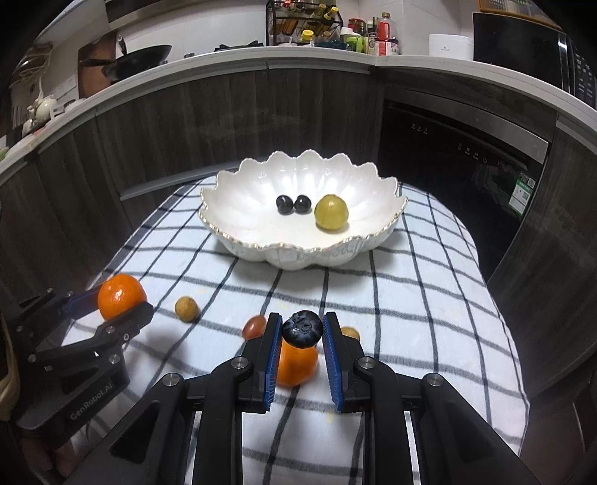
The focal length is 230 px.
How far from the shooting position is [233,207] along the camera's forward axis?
0.349 meters

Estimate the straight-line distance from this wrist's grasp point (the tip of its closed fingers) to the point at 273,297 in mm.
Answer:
124

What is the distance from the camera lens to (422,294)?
24.1 cm

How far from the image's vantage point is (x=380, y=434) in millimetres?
42

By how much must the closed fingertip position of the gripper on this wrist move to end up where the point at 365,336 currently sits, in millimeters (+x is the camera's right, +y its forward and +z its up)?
(61, 80, -41)

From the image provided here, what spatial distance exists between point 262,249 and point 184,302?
0.332 feet

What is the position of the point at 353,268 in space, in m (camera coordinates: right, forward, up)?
(0.064, 0.280, -0.014)

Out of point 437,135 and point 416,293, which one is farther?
point 437,135

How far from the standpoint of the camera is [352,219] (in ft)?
1.137

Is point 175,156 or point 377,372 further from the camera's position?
point 175,156

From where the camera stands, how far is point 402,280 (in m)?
0.260

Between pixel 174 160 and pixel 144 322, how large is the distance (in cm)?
69.4

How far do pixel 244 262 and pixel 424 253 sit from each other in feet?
0.809

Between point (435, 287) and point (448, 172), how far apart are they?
0.435 meters

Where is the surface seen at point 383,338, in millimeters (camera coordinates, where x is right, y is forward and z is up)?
(80, 206, -80)

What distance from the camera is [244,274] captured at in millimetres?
274

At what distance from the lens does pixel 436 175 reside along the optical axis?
54.7 centimetres

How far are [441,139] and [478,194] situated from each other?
0.600 ft

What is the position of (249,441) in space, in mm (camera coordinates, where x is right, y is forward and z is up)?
(-41, 134, -144)

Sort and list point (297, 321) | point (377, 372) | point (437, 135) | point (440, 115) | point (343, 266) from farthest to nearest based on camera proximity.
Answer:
point (437, 135)
point (440, 115)
point (343, 266)
point (297, 321)
point (377, 372)

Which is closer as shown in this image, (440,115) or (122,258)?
(122,258)

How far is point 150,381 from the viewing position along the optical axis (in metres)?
0.162

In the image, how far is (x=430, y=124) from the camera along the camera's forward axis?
492 mm

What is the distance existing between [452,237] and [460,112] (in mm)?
356

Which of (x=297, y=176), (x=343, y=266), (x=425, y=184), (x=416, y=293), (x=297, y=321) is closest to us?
(x=297, y=321)

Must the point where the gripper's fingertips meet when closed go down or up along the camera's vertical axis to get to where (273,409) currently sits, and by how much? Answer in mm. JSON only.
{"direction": "down", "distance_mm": 88}

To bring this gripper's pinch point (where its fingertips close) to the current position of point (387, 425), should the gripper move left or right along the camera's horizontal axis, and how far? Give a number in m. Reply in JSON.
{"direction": "right", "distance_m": 0.021}
